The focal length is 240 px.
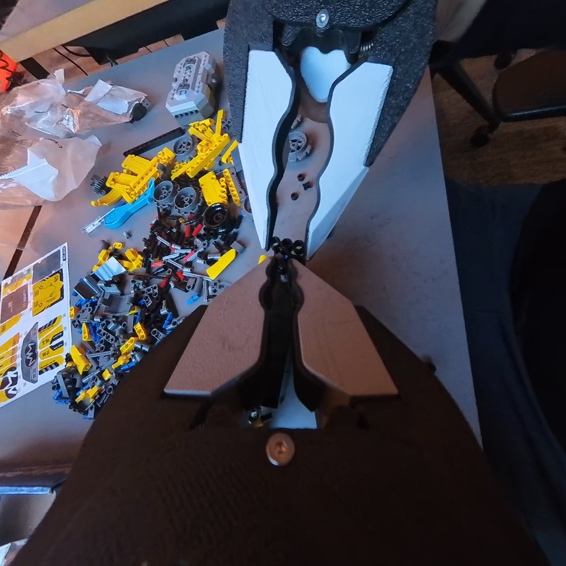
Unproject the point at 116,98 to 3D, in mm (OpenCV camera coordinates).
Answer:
(-269, -297, 383)

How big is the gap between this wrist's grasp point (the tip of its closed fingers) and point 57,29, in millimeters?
658

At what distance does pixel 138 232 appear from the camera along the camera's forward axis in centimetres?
31.4

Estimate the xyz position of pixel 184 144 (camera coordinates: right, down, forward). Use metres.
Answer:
(-0.133, -0.188, 0.321)

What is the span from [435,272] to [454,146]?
41.94 inches

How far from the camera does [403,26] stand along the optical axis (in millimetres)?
100

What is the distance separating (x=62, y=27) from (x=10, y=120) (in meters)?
0.206

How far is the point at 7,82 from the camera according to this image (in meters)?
2.354

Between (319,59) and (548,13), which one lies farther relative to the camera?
(548,13)

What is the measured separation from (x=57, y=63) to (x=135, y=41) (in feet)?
8.166

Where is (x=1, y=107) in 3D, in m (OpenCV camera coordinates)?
(-0.442, -0.275, 0.373)

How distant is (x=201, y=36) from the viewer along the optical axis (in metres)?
0.415

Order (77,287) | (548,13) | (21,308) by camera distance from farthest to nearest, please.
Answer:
(21,308)
(77,287)
(548,13)

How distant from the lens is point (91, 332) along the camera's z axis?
0.278 meters

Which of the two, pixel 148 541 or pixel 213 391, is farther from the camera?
pixel 213 391

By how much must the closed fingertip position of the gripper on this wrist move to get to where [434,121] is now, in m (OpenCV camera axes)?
(0.153, -0.148, 0.087)

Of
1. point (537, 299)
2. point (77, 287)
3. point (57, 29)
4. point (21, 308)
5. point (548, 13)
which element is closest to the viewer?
point (548, 13)

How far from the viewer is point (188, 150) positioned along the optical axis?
1.013 feet

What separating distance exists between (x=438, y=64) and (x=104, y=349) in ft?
1.343

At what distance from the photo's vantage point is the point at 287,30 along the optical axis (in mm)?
111

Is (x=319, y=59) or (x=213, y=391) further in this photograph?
(x=319, y=59)

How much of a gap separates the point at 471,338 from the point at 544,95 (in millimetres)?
269

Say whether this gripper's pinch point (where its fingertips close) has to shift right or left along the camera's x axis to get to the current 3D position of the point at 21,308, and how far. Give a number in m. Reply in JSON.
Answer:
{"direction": "left", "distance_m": 0.365}

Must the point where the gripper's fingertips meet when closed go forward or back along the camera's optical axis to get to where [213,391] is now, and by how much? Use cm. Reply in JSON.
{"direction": "back", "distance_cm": 8.8}

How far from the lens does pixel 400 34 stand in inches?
3.98

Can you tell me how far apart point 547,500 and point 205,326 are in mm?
335

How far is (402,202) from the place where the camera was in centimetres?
22.6
